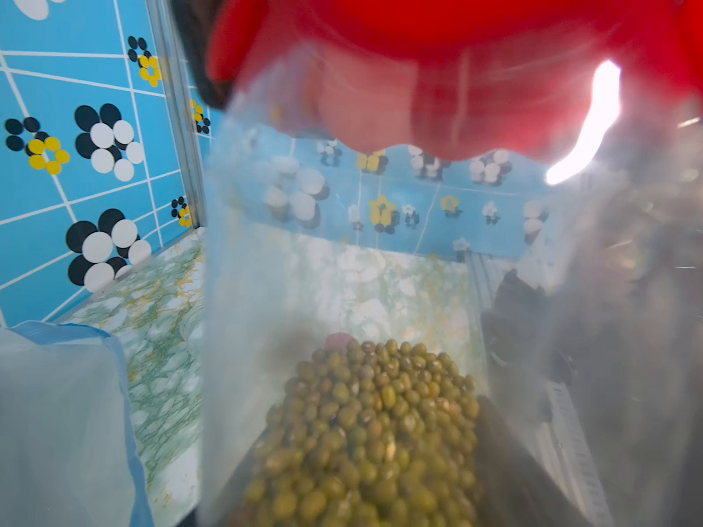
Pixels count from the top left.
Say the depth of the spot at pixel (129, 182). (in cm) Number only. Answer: 64.9
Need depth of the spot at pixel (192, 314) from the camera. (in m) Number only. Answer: 0.567
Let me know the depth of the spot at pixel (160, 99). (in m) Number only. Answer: 0.673
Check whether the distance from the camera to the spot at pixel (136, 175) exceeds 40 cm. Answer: yes
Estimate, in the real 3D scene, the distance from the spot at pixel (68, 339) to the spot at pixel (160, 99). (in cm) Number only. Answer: 64.6
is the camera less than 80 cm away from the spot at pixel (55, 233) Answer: yes
